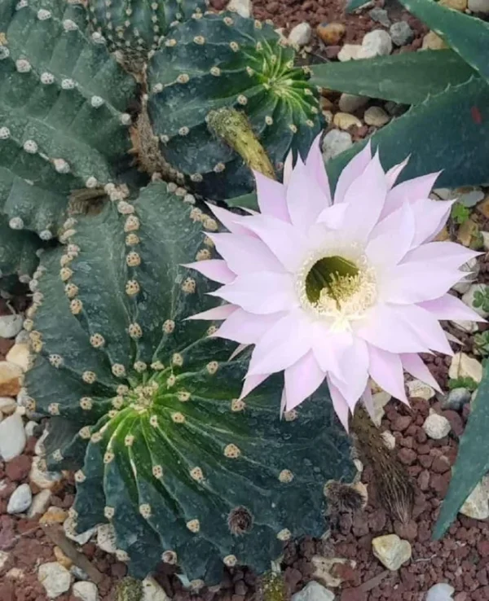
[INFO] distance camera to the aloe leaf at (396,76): 663 mm
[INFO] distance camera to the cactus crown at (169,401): 514 mm
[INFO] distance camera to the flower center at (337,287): 483 mm
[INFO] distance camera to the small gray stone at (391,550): 589 mm
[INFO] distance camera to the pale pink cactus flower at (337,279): 486 mm
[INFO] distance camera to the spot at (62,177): 606 mm
